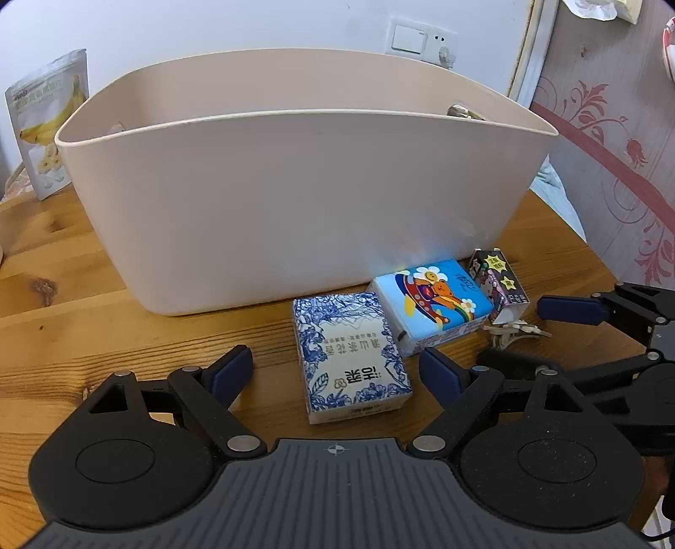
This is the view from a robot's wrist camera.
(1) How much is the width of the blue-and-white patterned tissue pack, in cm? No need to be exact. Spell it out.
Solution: Five centimetres.
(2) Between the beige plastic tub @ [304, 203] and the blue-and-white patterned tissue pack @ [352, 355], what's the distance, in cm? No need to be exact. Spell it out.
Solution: Seven centimetres.
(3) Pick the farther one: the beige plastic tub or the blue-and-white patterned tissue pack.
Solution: The blue-and-white patterned tissue pack.
